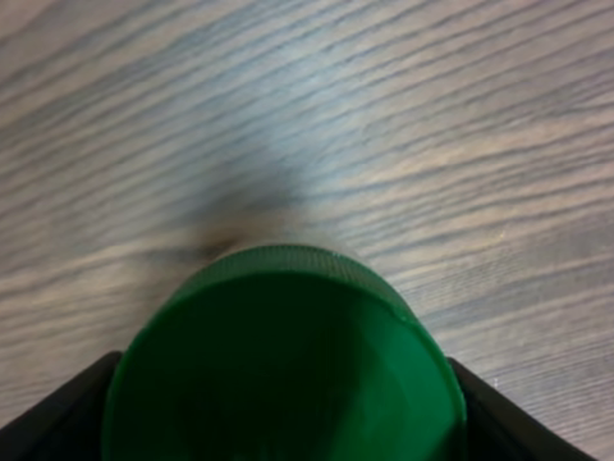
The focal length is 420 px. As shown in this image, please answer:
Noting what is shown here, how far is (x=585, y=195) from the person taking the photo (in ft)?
0.67

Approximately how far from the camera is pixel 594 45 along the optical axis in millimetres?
198

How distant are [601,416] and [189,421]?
228 millimetres

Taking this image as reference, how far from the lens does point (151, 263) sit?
185mm

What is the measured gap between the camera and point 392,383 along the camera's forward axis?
0.07 m

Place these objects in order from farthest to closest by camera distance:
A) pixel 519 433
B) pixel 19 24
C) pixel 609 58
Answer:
1. pixel 609 58
2. pixel 19 24
3. pixel 519 433

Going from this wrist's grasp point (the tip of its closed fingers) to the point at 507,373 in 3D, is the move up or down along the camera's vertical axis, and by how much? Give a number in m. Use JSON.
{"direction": "down", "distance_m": 0.035}

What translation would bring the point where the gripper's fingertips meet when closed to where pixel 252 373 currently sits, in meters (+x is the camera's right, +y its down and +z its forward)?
(-0.002, -0.009, -0.024)

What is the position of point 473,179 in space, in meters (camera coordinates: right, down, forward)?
(0.077, -0.023, 0.197)

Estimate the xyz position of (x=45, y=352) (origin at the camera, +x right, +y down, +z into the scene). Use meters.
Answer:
(-0.121, 0.057, 0.183)

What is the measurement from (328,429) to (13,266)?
173 mm

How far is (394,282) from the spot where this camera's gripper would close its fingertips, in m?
0.11

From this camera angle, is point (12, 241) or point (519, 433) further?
point (12, 241)

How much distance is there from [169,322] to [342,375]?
0.03 meters

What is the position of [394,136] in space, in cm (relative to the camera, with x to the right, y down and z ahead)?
(3.9, -4.3, 19.2)

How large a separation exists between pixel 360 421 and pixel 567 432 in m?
0.20

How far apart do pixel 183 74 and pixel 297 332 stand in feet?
0.48

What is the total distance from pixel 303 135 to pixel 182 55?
64 millimetres

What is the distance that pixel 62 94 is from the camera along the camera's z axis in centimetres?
17.4

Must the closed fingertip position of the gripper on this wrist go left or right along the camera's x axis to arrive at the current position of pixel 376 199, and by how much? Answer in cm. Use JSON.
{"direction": "right", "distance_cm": 3.9}

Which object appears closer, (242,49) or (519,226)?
(242,49)

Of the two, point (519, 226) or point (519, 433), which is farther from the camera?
point (519, 226)

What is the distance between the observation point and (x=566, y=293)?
207 mm

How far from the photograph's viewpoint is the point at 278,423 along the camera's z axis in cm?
7.2

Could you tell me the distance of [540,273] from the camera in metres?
0.20

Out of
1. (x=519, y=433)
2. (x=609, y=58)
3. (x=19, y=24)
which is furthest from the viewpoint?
(x=609, y=58)

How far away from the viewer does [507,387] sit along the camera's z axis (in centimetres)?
20.8
